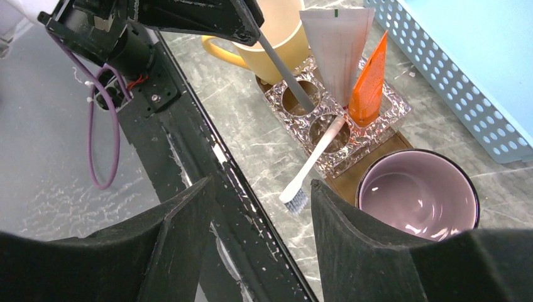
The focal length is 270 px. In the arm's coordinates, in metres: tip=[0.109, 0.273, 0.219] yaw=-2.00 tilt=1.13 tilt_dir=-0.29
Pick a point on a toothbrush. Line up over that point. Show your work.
Toothbrush: pixel (293, 197)
Spot straight below the gripper: (279, 190)
Gap right in the image ≈ 0.009 m
Gap up in the image ≈ -0.006 m
Image right, in the arm's axes = (cos(yaw), sin(yaw)) = (cos(-2.00), sin(-2.00)) = (-0.416, -0.909)
Image up, in the arm's axes = (-sin(yaw), cos(yaw)) = (0.909, -0.416)
Move = gap right * image right + gap up * image up = 0.009 * (-0.416, -0.909) + (-0.006) * (0.909, -0.416) = (-0.009, -0.006) m
Goal = tip + move = (0.109, 0.273) + (-0.009, -0.006) = (0.100, 0.267) m
Distance to move = sqrt((-0.009)^2 + (-0.006)^2) = 0.011 m
Lined up already (within 0.02 m)? 0.011 < 0.02, so yes
